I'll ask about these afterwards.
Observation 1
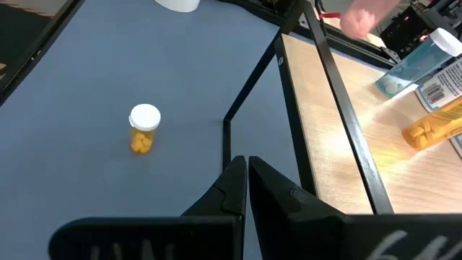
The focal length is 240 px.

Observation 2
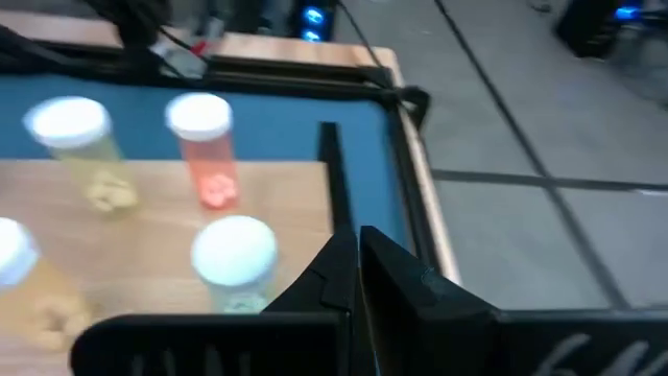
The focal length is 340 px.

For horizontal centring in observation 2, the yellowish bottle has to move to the right.
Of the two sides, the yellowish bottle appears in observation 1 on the right.
